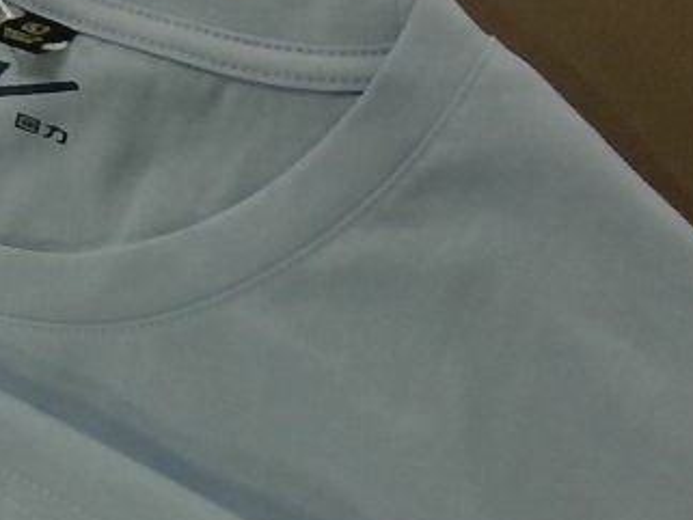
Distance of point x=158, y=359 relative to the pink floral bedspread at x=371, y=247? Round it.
Not in this picture.
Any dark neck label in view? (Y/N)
Y.
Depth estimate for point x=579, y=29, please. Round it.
0.22 m.
